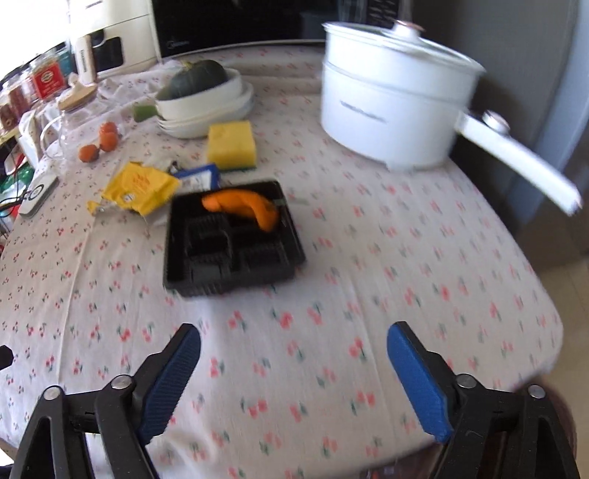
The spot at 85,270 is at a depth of 0.25 metres.
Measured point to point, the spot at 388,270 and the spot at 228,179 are 0.23 metres apart.
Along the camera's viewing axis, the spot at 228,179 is 0.32 metres out.
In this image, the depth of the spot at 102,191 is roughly 0.34 metres.
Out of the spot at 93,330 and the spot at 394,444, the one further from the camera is the spot at 93,330.
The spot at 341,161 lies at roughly 0.36 metres from the camera.
